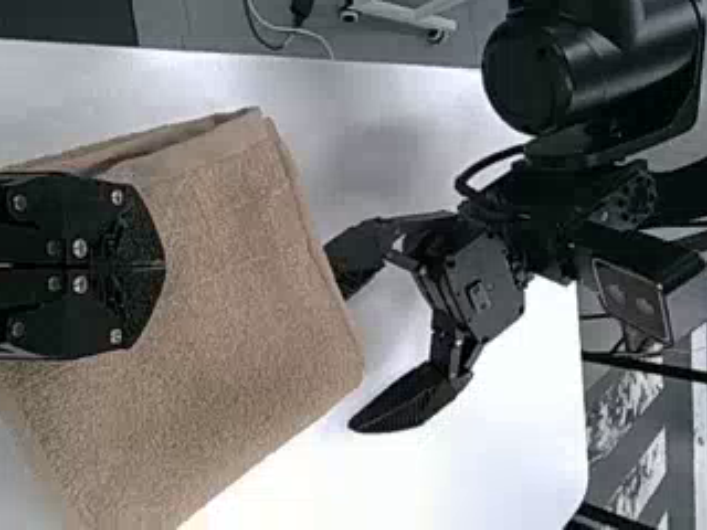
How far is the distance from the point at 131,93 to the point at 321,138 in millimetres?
140

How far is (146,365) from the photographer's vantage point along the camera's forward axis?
22.3cm

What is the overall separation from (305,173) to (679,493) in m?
5.125

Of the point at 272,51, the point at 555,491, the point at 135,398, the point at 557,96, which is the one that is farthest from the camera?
the point at 272,51

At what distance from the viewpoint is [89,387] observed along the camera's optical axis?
207 millimetres

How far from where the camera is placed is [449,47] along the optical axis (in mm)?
1802

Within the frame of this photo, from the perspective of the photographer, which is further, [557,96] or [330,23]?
[330,23]

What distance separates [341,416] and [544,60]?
286mm

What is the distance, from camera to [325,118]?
1.189 feet

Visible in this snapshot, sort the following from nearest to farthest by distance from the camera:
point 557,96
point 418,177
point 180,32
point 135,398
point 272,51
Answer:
1. point 135,398
2. point 557,96
3. point 418,177
4. point 180,32
5. point 272,51

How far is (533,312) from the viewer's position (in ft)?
1.943

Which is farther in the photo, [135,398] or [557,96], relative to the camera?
[557,96]

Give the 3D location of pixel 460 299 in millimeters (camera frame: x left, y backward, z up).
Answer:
(-70, -322, -23)

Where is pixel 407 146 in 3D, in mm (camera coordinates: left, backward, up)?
(-47, -428, 105)

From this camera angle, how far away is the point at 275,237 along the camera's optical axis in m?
0.253

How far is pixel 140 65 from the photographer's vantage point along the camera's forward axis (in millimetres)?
265

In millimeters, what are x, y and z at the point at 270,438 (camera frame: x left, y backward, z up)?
(46, -263, -96)

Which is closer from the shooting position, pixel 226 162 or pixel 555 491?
pixel 226 162

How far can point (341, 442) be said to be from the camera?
1.237ft

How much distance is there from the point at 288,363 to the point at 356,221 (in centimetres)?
15.5

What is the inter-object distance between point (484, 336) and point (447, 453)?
0.188m

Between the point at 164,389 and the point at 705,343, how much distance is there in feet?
18.774

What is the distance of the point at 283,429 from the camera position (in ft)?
0.877
